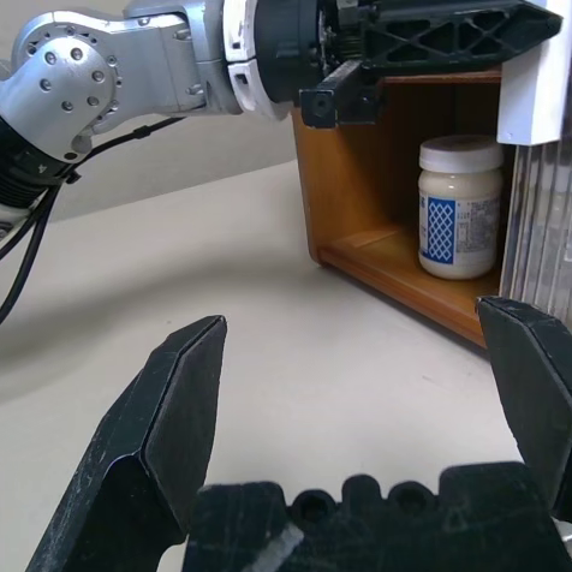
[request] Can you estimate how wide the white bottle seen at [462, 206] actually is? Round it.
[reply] 5 cm
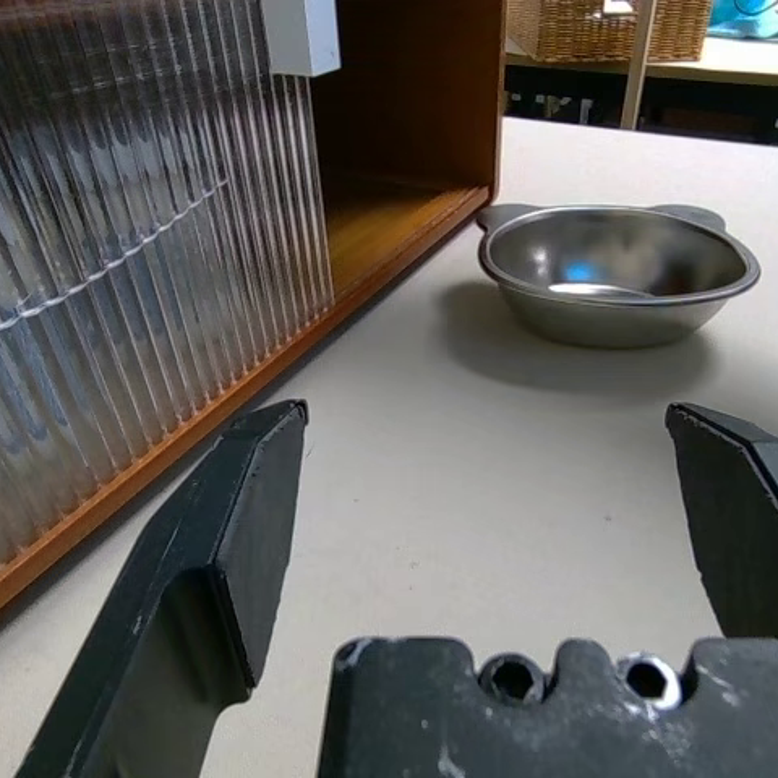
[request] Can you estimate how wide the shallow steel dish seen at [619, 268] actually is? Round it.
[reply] 14 cm
